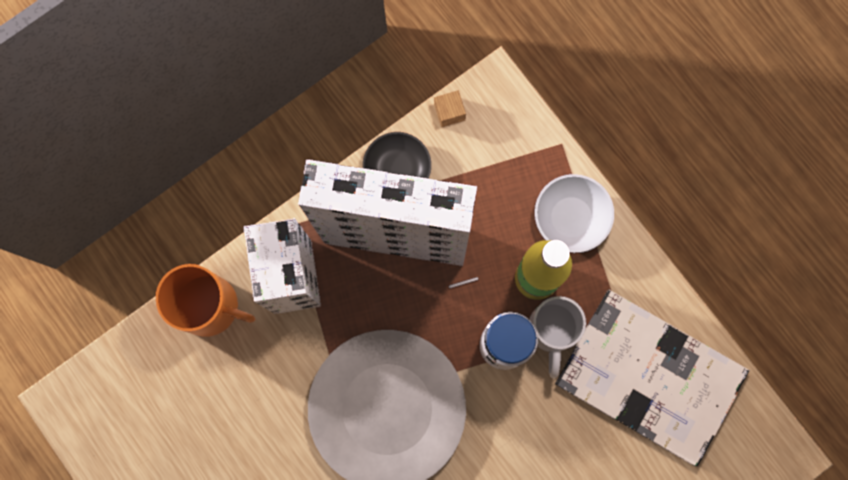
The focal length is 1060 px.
Camera-to-bowl at 398,155 range?
A: 3.01m
B: 1.47m
B
How far away does the book at 652,378 sit from the point where this was shot?
A: 2.26m
B: 1.41m
C: 0.88m
D: 3.63m
B
Work out how far the mug at 198,301 is from the camera's viewpoint.
A: 0.46m
B: 0.81m
C: 2.57m
D: 1.45m
D
Determine whether the bottle at 543,269 is positioned at a distance of less than 0.7m from the camera.
A: Yes
B: No
B
0.8m — is the spot at pixel 567,326 closer than that to the camera?
A: Yes
B: No
B
